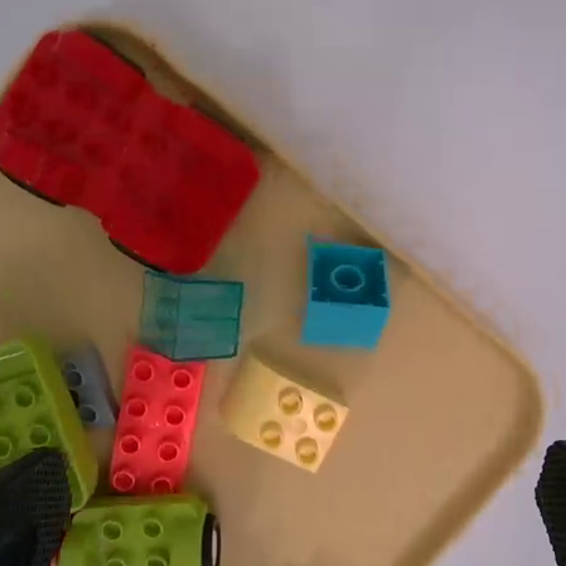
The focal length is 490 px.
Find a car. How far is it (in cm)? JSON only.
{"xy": [81, 131], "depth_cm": 18.4}
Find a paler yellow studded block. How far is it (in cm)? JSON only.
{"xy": [274, 411], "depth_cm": 20.4}
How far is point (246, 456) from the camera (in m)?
0.225
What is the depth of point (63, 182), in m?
0.185
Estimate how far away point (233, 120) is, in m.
0.208
